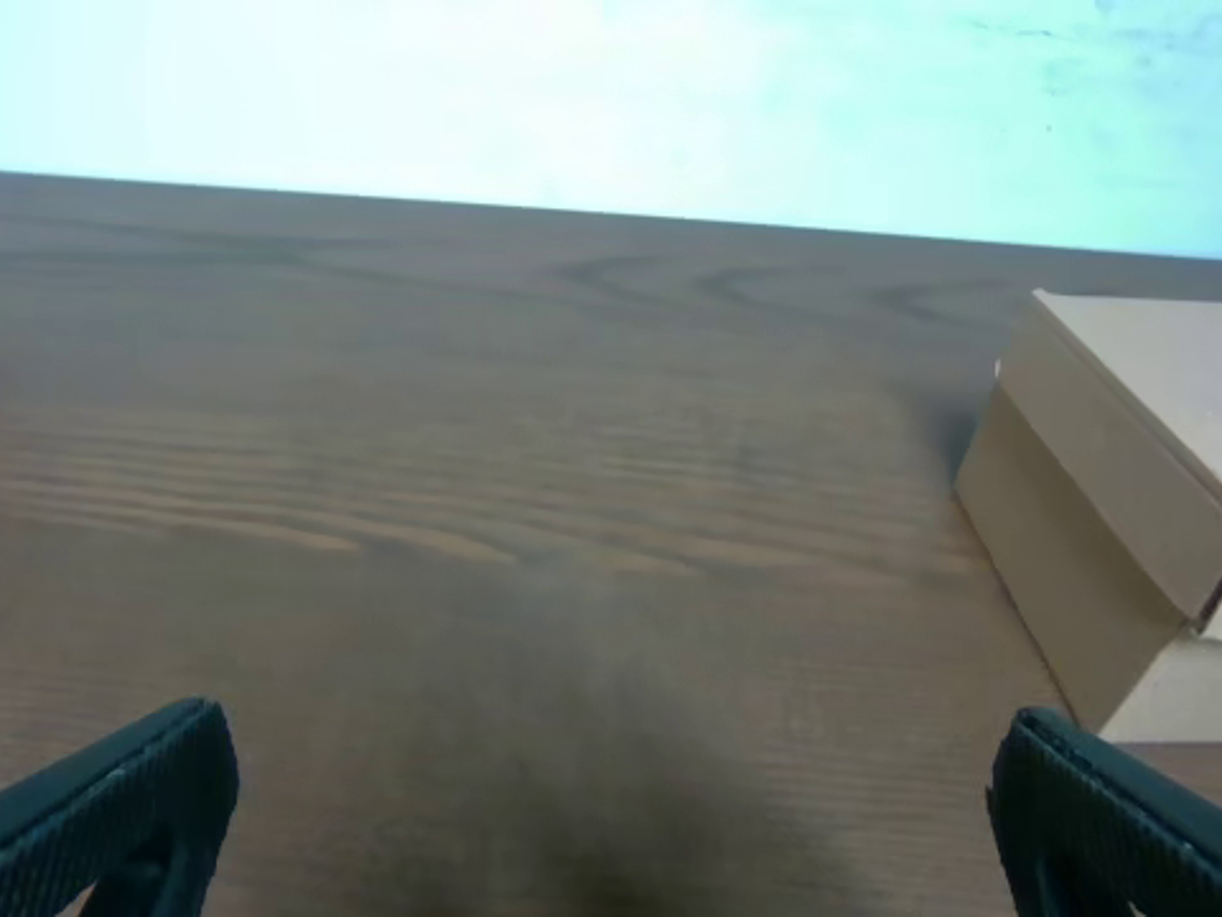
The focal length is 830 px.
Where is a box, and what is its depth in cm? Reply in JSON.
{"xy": [1190, 482], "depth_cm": 22.8}
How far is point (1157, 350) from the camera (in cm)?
27.8
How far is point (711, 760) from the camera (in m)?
0.264
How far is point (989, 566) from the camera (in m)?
0.339
